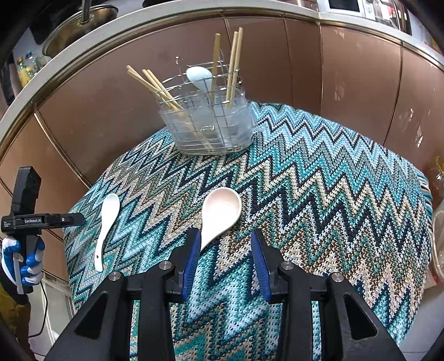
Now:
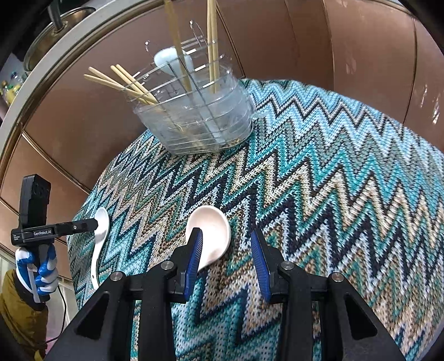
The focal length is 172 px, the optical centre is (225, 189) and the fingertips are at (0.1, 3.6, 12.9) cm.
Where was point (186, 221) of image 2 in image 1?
[200, 203]
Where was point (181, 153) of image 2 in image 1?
[192, 153]
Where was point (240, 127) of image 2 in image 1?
[244, 137]
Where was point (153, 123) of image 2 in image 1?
[175, 125]
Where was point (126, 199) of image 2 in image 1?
[137, 188]
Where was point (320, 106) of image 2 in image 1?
[306, 126]
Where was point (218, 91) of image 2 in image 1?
[233, 106]
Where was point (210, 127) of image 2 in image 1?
[223, 133]
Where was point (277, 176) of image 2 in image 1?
[272, 173]
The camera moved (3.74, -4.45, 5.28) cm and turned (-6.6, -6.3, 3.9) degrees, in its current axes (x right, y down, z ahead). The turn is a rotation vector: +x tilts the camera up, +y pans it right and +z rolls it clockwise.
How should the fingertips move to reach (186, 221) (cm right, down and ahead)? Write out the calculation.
In image 1: (200, 203)
Lens distortion: small
Corrected for the turn = (200, 203) rotated by (6.6, 6.3, -3.9) degrees = (219, 184)
Shift in y = 184 - 221 = -37 px
Pixels from centre = 184 - 189 = -5 px
Depth = (focal length · move down - pixels from centre · move ahead) / shift = (172 · (-4.45) - (-5) · 5.28) / (-37) = (-765.4 - (-26.4)) / (-37) = -739 / (-37) = 20.0 cm
Right of the camera ≈ -4.7 cm
Down from the camera ≈ 3.8 cm
From the fingertips = (right, down, depth) - fingertips = (-4.7, 3.8, 20.0) - (0.1, 3.6, 12.9) = (-4.8, 0.2, 7.1) cm
Would closing now pinch that exact spot? no
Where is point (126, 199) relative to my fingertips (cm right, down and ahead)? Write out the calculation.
In image 1: (137, 188)
Lens distortion: too large to triangulate
Estimated depth ≈ 26.9 cm
Right of the camera ≈ -17.8 cm
Down from the camera ≈ 1.8 cm
From the fingertips = (right, down, depth) - fingertips = (-17.8, 1.8, 26.9) - (0.1, 3.6, 12.9) = (-17.9, -1.8, 14.0) cm
Would closing now pinch that exact spot? no
